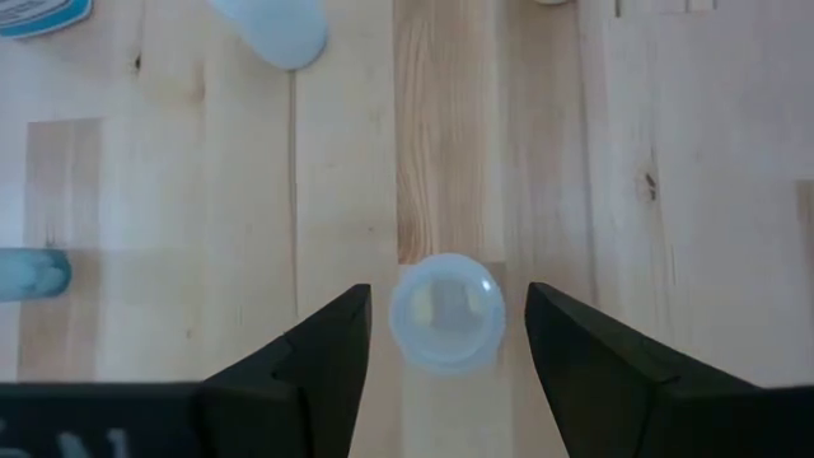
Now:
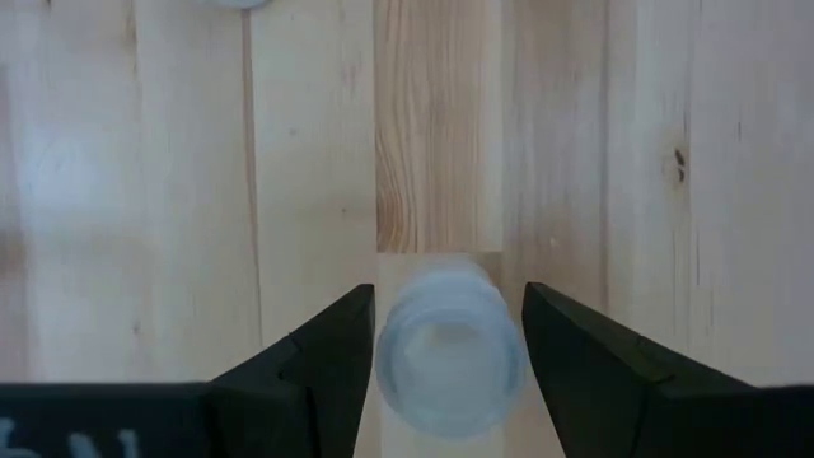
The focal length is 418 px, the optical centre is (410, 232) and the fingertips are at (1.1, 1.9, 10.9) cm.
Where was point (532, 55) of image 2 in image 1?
[523, 100]
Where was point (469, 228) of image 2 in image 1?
[476, 240]
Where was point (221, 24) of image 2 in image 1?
[273, 82]
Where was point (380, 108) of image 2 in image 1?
[400, 144]
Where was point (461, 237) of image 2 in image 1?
[469, 247]
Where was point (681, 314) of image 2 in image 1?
[662, 311]
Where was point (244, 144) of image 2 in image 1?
[289, 176]
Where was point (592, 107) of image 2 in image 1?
[574, 140]
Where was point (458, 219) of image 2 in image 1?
[467, 233]
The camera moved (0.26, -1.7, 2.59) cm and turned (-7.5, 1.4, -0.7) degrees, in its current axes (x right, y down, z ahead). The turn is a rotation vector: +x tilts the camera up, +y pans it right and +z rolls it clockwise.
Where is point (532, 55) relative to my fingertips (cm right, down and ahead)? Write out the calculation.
Match in image 1: (523, 100)
Lens distortion: small
Without the rotation = (523, 100) rotated by (7.5, -1.4, 0.7) degrees = (520, 39)
Disparity in y = 39 − 55 = -16 px
Pixels from centre = 39 − 232 = -193 px
Depth = (focal length × move down − pixels from centre × move ahead) ÷ disparity = (418 × (-1.7) − (-193) × 2.59) ÷ (-16) = (-710.6 − (-499.87)) ÷ (-16) = -210.73 ÷ (-16) = 13.2 cm
Right of the camera = (x − centre x) × depth ÷ focal length = (532 − 410) × 13.2 ÷ 418 = 3.9 cm
Down from the camera = (y − centre y) × depth ÷ focal length = (55 − 232) × 13.2 ÷ 418 = -5.6 cm
From the fingertips = (right, down, depth) − fingertips = (3.9, -5.6, 13.2) − (1.1, 1.9, 10.9) = (2.8, -7.5, 2.3) cm
Is that point where the fingertips would close? no
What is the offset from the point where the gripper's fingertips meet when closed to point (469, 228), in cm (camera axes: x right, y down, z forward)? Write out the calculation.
Match in image 1: (476, 240)
Lens distortion: small
Without the rotation = (476, 240) rotated by (7.5, -1.4, 0.7) degrees = (466, 186)
Disparity in y = 186 − 228 = -42 px
Pixels from centre = 186 − 232 = -46 px
Depth = (focal length × move down − pixels from centre × move ahead) ÷ disparity = (418 × (-1.7) − (-46) × 2.59) ÷ (-42) = (-710.6 − (-119.14)) ÷ (-42) = -591.46 ÷ (-42) = 14.1 cm
Right of the camera = (x − centre x) × depth ÷ focal length = (469 − 410) × 14.1 ÷ 418 = 2.0 cm
Down from the camera = (y − centre y) × depth ÷ focal length = (228 − 232) × 14.1 ÷ 418 = -0.1 cm
From the fingertips = (right, down, depth) − fingertips = (2.0, -0.1, 14.1) − (1.1, 1.9, 10.9) = (0.9, -2.0, 3.2) cm
Is that point where the fingertips would close? no
